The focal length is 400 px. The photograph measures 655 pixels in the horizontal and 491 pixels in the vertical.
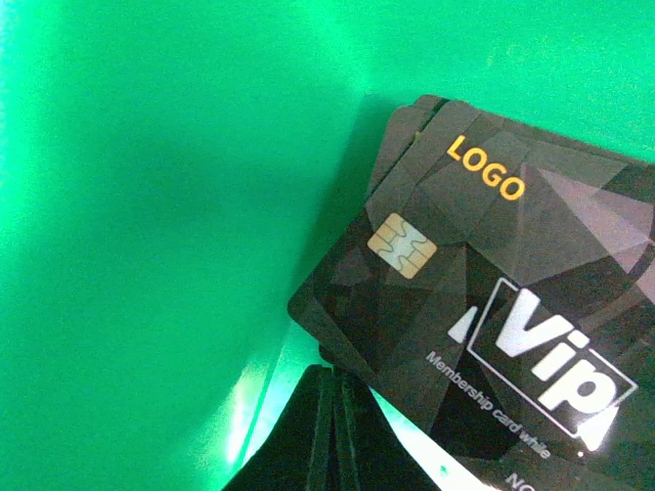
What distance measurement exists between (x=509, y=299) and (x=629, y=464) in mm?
34

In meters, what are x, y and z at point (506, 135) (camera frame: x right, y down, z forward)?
(0.034, -0.021, 0.075)

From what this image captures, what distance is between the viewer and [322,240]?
0.101 m

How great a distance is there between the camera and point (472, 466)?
7.6 cm

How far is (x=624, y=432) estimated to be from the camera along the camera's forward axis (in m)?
0.068

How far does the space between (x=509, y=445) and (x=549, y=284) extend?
3.1 cm

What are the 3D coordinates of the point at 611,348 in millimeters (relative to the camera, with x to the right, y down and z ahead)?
(49, 18, 67)

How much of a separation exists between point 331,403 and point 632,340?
5.4cm

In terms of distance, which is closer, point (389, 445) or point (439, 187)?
point (389, 445)

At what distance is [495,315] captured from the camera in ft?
0.241

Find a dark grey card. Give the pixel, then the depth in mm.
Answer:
(481, 275), 75 mm

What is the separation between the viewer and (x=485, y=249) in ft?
0.246

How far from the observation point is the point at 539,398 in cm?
7.1

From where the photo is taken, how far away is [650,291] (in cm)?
6.5

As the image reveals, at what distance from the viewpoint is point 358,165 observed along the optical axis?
3.77 inches
